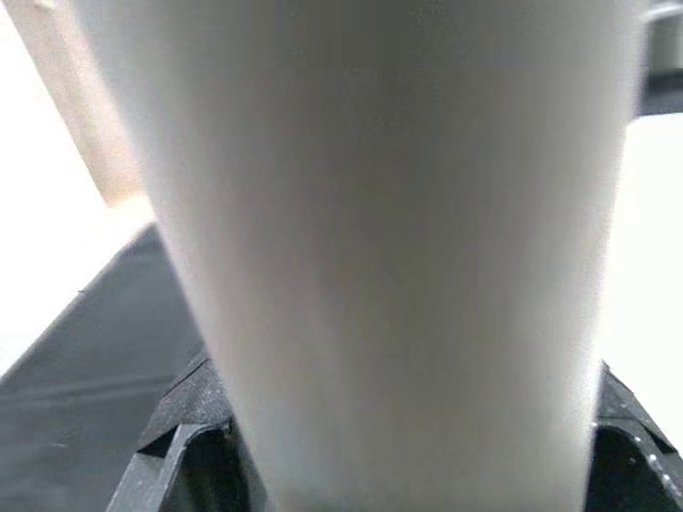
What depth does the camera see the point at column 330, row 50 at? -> The camera is 38 mm from the point at column 330, row 50.
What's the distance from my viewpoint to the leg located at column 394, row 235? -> The camera is 43 mm from the leg located at column 394, row 235.
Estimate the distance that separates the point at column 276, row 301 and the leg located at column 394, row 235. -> approx 16 mm
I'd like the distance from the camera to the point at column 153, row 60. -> Roughly 41 mm.
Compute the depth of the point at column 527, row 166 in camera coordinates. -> 43 mm, roughly.
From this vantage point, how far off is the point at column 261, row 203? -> Close to 44 mm.
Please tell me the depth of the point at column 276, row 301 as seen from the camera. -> Maybe 49 mm.
